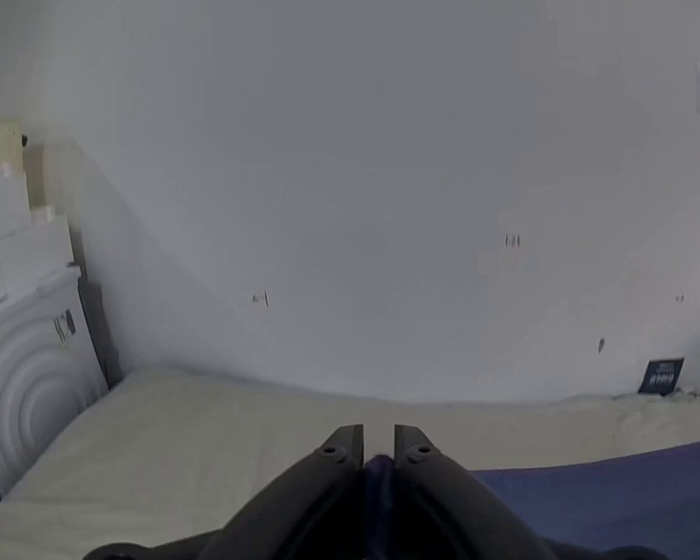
> How much more remote from the camera is the surface at (235, 254) than the surface at (157, 538)?
17.0 inches
> What distance is there between the surface at (235, 254) and the surface at (644, 167)?
43.8 inches
> What's the camera depth reading for the surface at (644, 167)?
26.5 inches
> Depth to the surface at (367, 82), please.
28.6 inches
